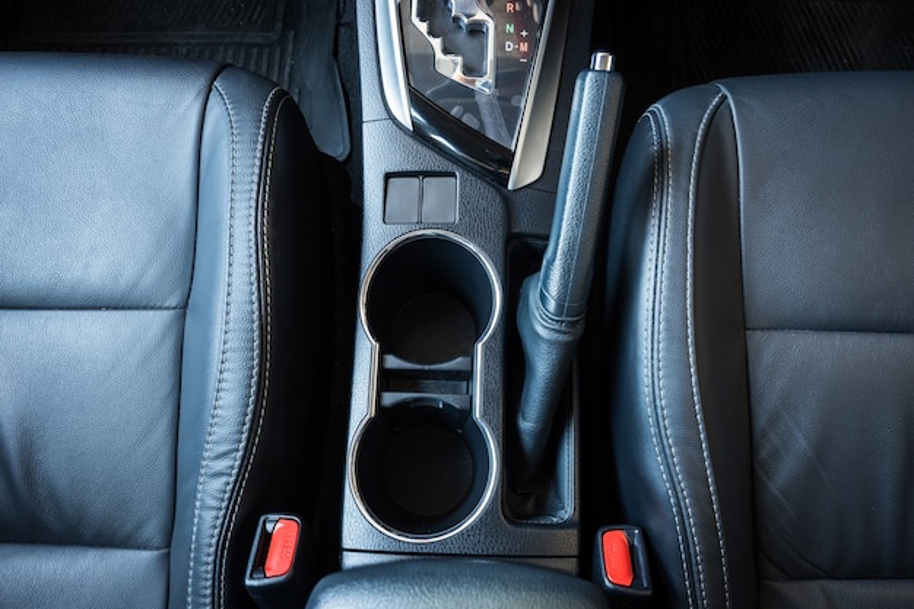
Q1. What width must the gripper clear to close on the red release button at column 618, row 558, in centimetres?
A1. I'd estimate 1.6cm.

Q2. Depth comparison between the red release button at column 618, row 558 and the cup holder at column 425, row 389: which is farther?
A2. The cup holder is further.

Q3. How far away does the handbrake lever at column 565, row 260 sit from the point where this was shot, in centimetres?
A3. Maybe 66.0cm.

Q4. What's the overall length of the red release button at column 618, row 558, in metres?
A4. Best guess, 0.033m.

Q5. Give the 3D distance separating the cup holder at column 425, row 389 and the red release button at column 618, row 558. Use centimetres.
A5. roughly 18.3cm

